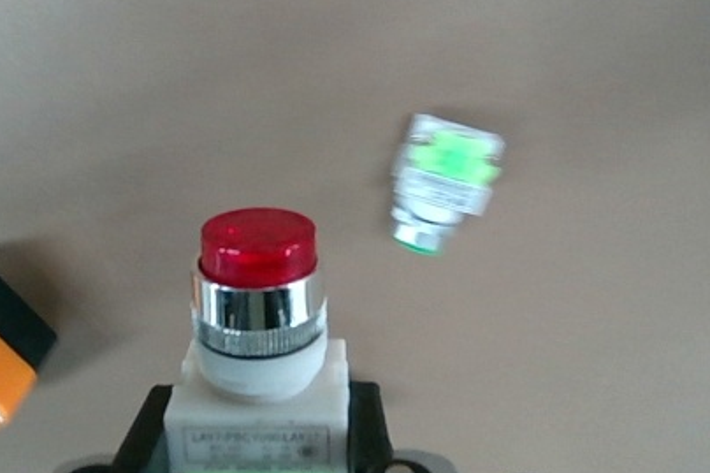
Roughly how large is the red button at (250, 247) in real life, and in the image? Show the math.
Actual size ~ 2.2 cm
Opposite edges: (202, 247), (315, 247)
Apparent size = 315 - 202 = 113 px
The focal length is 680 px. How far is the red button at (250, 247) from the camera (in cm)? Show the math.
Distance = focal length * actual size / apparent size = 680 * 2.2 / 113 = 13.2 cm
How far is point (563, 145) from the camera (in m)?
0.33
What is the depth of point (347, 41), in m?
0.31
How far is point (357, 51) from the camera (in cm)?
31.6
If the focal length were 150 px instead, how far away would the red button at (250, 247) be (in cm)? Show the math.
Distance = focal length * actual size / apparent size = 150 * 2.2 / 113 = 2.9 cm
